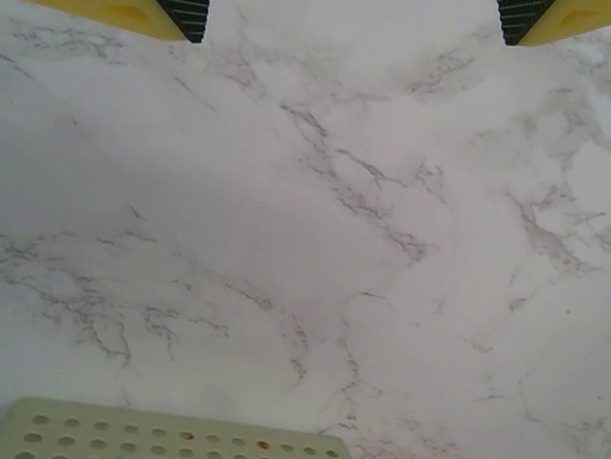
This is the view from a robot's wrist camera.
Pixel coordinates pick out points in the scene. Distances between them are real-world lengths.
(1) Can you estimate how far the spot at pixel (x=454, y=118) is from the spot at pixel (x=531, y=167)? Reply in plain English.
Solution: Close to 6.3 centimeters.
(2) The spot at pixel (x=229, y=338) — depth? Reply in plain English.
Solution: It's 32.3 centimeters away.
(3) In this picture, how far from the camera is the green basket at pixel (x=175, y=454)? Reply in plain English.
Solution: Close to 29.0 centimeters.
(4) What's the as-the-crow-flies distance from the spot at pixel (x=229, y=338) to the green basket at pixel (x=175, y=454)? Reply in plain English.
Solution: About 6.7 centimeters, straight-line.
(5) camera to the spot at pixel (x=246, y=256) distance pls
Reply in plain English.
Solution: 31.1 centimeters or so.
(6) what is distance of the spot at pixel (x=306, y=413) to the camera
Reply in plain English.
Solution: The spot at pixel (x=306, y=413) sits about 34.8 centimeters away.
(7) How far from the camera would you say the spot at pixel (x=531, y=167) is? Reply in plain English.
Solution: Roughly 33.0 centimeters from the viewpoint.
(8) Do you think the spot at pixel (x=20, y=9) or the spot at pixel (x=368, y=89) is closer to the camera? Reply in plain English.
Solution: Looks like the spot at pixel (x=20, y=9).
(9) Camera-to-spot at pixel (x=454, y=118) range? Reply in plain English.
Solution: That's 31.1 centimeters.
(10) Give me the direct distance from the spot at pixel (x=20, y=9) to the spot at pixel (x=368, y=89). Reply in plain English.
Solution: approx 16.9 centimeters
